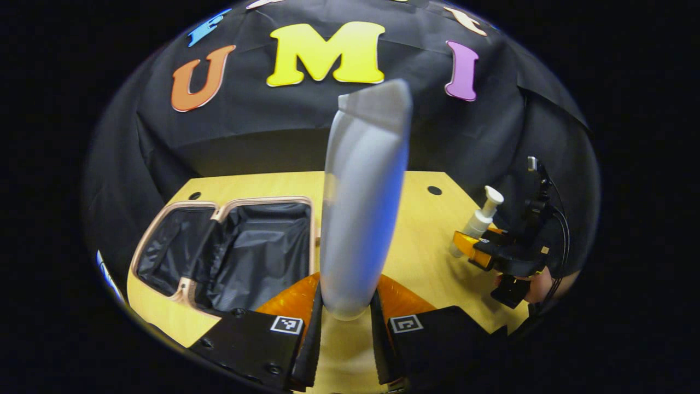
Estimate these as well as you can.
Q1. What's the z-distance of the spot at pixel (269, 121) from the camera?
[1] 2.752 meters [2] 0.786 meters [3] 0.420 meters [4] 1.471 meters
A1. 3

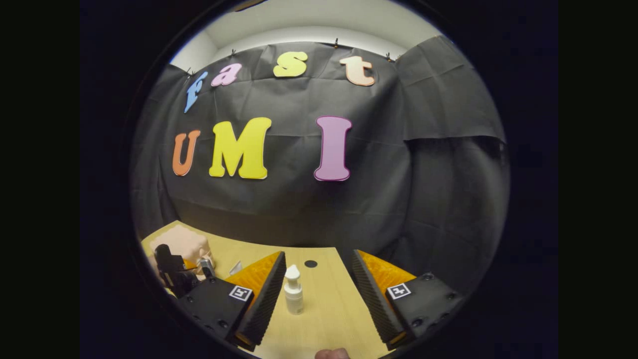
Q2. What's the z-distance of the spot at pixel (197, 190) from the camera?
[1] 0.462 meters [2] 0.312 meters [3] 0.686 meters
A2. 3

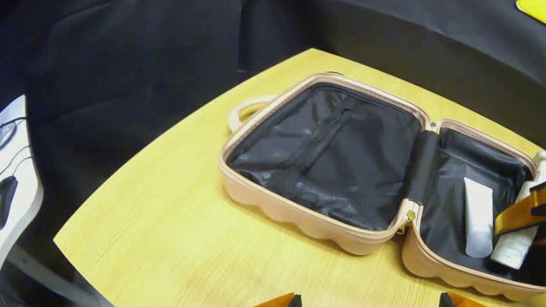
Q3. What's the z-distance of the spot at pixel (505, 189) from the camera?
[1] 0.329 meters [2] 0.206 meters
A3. 1

